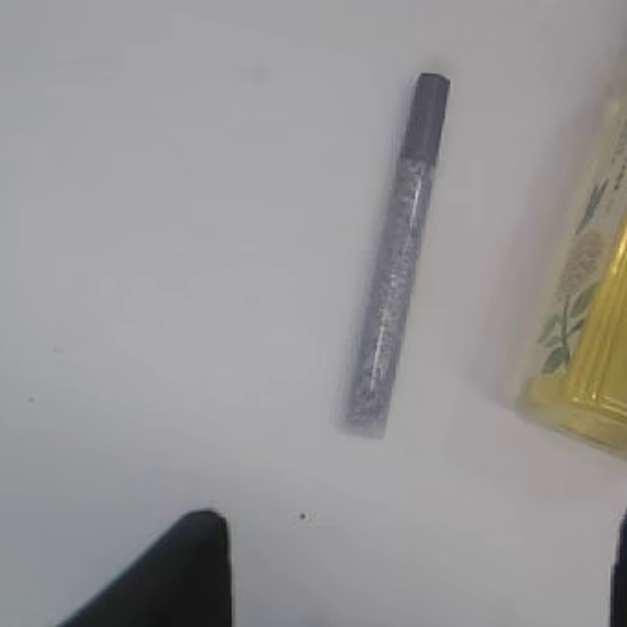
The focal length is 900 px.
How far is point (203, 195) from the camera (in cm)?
30.4
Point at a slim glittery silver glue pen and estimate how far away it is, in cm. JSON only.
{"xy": [398, 256], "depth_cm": 30.5}
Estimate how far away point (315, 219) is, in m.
0.312
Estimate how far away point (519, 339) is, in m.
0.323
